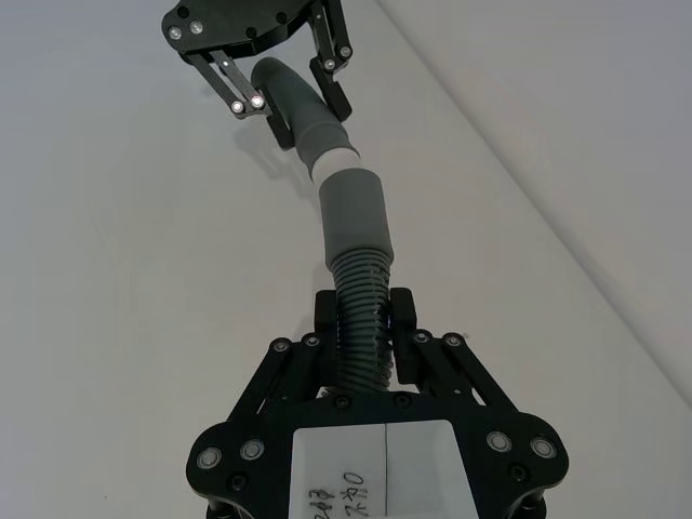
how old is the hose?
Can't tell from a photo

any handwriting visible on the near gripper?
Yes, on the white label

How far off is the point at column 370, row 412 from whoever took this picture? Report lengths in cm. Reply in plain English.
The depth is 11.0 centimeters.

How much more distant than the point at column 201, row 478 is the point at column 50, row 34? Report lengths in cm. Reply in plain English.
I'd say 26.7 centimeters.

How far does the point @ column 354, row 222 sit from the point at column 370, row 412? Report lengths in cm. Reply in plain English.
Looks like 8.7 centimeters.

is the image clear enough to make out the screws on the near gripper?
Yes, they're fairly sharp

